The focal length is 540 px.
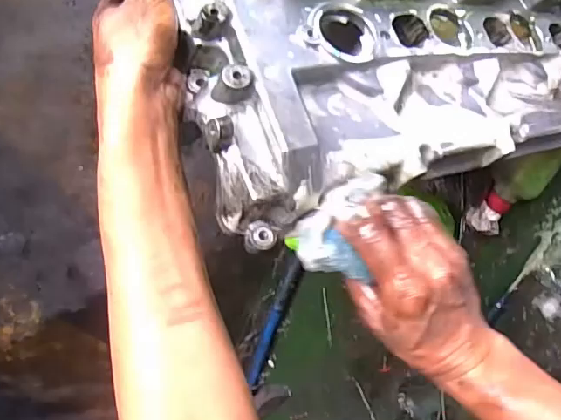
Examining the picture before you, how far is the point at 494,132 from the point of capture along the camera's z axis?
41.6 cm

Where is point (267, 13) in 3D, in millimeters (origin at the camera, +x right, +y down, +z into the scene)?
(-16, -131, 344)

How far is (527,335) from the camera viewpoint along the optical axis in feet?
2.04

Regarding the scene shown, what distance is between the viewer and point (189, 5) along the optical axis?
342mm

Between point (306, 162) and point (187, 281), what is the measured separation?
9.7 cm

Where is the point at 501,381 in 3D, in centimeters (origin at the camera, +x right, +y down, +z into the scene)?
(14.5, 11.3, 32.2)

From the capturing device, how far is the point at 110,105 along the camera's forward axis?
31.3 centimetres

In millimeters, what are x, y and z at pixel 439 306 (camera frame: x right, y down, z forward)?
(97, 58, 314)

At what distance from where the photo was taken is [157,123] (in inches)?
12.76

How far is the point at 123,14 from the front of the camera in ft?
1.06

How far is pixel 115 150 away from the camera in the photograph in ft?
1.02

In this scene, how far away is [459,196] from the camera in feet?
2.33

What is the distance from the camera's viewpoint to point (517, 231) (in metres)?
0.64
